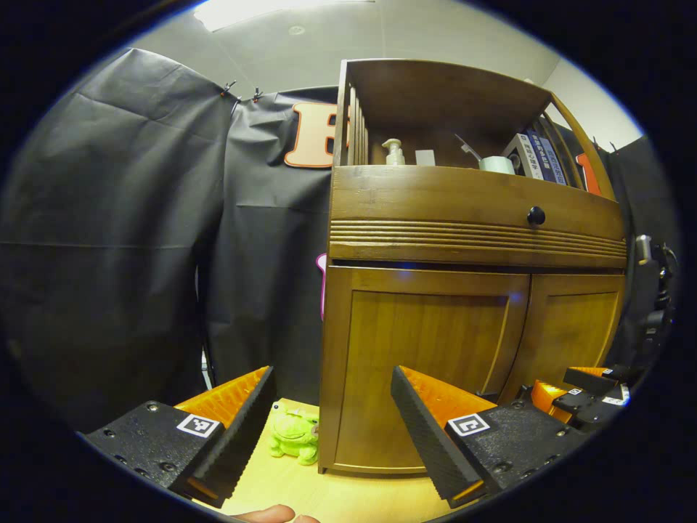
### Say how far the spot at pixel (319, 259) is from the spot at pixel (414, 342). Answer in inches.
16.8 inches

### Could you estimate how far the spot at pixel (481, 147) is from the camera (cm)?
57.9 centimeters

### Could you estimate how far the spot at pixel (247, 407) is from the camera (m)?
0.083 meters

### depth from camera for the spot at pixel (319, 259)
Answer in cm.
63.9 centimeters

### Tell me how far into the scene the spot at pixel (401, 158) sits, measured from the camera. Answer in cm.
49.1 centimeters

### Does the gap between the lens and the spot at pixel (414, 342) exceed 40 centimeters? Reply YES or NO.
NO

